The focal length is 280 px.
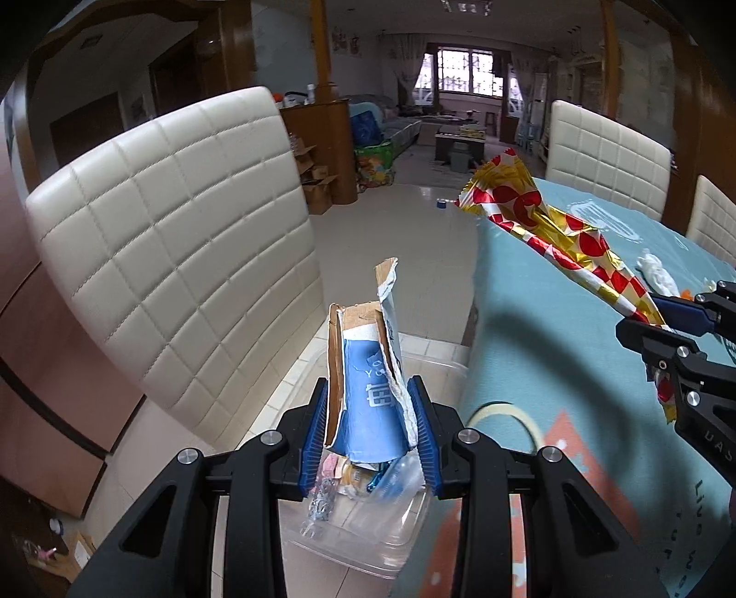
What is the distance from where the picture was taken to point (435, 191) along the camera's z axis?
2359 mm

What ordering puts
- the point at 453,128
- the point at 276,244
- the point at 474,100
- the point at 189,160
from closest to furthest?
the point at 189,160, the point at 276,244, the point at 453,128, the point at 474,100

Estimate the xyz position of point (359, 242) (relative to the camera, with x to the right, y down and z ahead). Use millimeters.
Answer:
(-56, -448, 1775)

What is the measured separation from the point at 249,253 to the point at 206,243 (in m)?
0.08

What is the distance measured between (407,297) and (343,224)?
89.8cm

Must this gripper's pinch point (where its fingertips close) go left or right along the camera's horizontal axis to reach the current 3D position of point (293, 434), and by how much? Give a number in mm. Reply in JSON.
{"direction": "left", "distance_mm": 23}

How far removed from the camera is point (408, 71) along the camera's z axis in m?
4.04

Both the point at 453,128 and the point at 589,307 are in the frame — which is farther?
the point at 453,128

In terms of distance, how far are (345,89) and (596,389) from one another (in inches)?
179.45

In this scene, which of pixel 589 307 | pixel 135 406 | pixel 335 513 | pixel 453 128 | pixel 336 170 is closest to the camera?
pixel 589 307

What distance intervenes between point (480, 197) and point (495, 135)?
6.12 m

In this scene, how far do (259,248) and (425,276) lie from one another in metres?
1.19

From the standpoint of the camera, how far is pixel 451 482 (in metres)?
0.06

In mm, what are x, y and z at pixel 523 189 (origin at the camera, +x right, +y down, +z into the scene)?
(98, -77, 147)

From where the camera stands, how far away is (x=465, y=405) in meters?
0.19

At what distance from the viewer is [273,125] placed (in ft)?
1.14

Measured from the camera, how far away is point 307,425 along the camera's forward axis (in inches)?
3.36

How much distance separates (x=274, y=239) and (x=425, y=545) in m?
0.44

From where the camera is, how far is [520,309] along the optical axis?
0.705ft

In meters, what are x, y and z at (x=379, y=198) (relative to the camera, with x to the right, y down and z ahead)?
(0.095, -0.980, 2.283)

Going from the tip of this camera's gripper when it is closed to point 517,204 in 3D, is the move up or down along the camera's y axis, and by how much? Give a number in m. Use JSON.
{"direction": "up", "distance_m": 0.104}

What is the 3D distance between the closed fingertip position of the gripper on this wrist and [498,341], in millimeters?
122

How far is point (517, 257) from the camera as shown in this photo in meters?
0.27

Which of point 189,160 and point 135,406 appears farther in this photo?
point 135,406

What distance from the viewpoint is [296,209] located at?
0.45 meters

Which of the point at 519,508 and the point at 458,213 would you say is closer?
the point at 519,508

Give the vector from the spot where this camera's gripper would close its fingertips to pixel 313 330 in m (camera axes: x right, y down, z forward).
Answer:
(-0.120, 0.006, 0.483)
